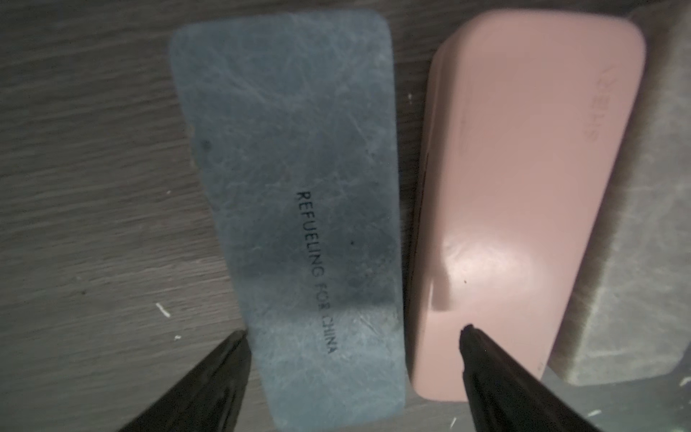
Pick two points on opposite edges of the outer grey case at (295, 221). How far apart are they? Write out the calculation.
Real span ≈ 6.3 cm
Opposite edges: (216, 231), (398, 210)
Span in pixels = √((398 - 216)² + (231 - 210)²) = 183 px
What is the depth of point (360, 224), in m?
0.085
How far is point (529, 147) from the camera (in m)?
0.082
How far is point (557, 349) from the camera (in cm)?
12.0
